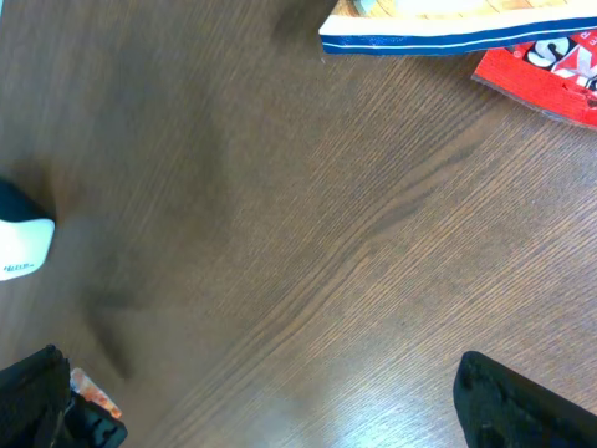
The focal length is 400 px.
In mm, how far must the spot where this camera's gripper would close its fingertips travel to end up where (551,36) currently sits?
213

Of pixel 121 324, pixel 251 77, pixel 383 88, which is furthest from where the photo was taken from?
pixel 121 324

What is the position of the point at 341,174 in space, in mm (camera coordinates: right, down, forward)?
(31, -36, 304)

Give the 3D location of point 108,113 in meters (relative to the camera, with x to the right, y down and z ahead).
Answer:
(-0.179, -0.104, 0.363)

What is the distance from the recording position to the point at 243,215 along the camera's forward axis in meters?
0.344

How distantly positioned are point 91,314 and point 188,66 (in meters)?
0.317

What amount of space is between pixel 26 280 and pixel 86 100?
27.3cm

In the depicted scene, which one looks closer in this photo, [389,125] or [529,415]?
[529,415]

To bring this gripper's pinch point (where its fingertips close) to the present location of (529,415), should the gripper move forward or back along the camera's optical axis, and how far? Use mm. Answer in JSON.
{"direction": "back", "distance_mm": 21}

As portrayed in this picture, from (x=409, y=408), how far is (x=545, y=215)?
18.7 centimetres

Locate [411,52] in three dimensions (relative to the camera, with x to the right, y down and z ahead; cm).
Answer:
(5.7, -8.8, 21.3)

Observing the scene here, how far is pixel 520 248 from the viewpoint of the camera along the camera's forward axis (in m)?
0.278

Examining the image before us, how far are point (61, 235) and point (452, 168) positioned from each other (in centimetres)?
41.0

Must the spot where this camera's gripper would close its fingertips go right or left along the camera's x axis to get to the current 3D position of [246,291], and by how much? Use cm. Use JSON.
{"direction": "left", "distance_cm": 3.9}

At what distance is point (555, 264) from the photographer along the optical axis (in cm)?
27.4

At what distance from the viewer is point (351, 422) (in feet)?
1.213

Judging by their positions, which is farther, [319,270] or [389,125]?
[319,270]

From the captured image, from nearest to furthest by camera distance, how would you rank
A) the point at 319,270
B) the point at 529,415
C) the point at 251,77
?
1. the point at 529,415
2. the point at 251,77
3. the point at 319,270

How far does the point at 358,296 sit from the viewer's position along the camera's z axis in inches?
12.96

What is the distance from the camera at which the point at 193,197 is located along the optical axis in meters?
0.357

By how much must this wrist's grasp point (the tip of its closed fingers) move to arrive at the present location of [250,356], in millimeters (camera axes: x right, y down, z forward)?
(-38, 94, 295)

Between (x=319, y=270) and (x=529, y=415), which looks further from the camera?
(x=319, y=270)

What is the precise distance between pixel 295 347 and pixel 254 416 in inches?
4.16

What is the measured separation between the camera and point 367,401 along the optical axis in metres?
0.357

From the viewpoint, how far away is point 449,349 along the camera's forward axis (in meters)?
0.316

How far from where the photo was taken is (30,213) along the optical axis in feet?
1.360

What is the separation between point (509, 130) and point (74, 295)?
0.471 m
